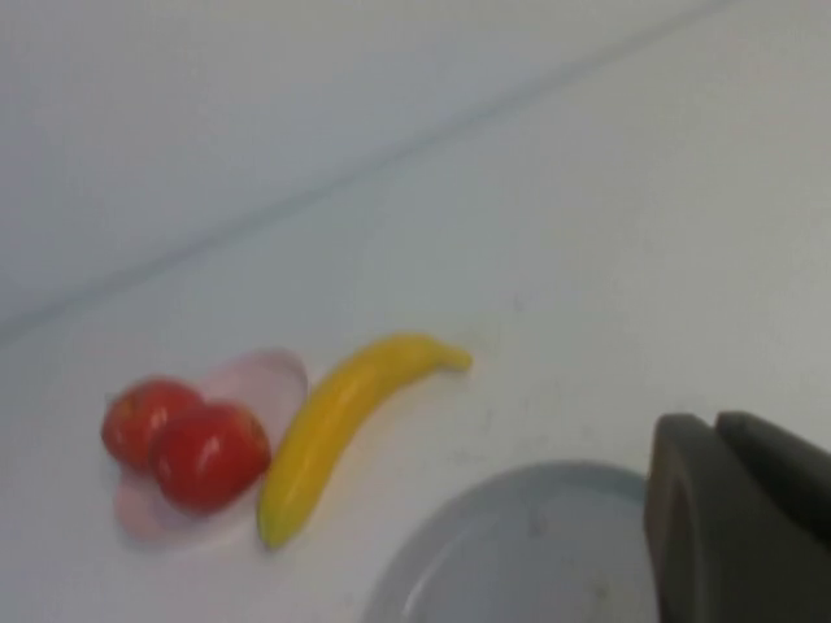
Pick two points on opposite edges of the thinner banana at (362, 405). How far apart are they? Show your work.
Physical size ≈ 16.2 cm
Opposite edges: (258, 505), (433, 337)
Apparent size = √((433 − 258)² + (505 − 337)²) = 243 px
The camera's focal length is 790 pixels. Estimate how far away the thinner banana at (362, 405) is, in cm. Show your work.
Depth = focal length × physical size ÷ apparent size = 790 × 16.2 ÷ 243 = 52.7 cm
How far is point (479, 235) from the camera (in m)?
0.652
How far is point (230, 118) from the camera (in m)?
0.816
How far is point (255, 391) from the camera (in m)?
0.667
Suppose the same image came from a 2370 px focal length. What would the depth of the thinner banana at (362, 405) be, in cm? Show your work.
Depth = focal length × physical size ÷ apparent size = 2370 × 16.2 ÷ 243 = 158.0 cm
